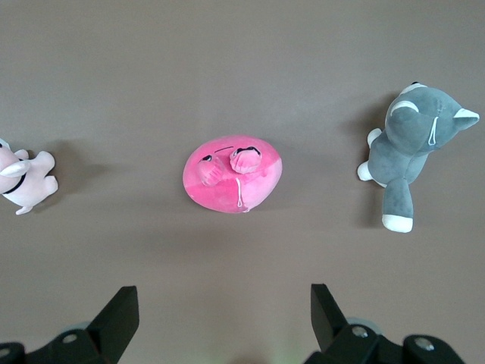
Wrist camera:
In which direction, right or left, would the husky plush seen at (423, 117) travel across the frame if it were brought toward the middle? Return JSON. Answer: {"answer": "left"}
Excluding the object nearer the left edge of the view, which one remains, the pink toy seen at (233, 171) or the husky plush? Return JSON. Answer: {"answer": "the husky plush"}
